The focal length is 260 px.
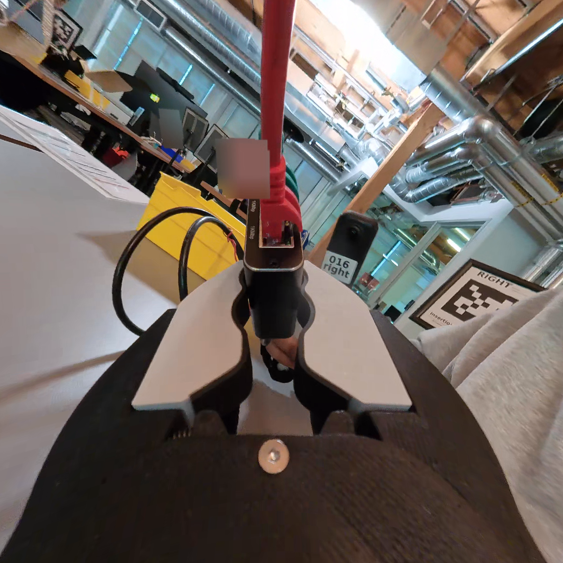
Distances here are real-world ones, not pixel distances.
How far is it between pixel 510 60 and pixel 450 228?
2145mm

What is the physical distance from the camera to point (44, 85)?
1.87m

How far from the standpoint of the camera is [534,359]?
28.0 centimetres

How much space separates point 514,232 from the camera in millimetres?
2769

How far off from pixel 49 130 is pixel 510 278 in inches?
51.32

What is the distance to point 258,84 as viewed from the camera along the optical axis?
15.922 feet

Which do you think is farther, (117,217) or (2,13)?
(117,217)

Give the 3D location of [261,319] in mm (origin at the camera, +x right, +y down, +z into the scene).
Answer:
(-9, 17, 117)

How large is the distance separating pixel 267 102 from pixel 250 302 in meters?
0.07

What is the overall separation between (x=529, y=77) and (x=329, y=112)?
2468mm

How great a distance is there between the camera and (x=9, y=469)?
0.341 ft

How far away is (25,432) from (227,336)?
0.12m

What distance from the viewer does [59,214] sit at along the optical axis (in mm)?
299

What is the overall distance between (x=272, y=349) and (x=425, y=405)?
210 millimetres

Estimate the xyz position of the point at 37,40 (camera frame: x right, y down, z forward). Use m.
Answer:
(-0.239, -0.235, 0.247)

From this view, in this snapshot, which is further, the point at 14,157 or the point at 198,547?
the point at 14,157

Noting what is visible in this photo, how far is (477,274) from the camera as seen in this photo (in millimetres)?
871

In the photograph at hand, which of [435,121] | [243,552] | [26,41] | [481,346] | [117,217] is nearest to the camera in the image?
[243,552]

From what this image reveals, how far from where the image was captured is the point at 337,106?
437.9cm

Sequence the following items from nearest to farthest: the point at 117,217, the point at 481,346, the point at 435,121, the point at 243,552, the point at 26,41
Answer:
1. the point at 243,552
2. the point at 26,41
3. the point at 481,346
4. the point at 117,217
5. the point at 435,121

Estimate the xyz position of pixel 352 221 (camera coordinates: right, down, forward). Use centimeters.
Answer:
(7.8, -6.6, 28.2)

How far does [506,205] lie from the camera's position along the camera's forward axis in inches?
111.35
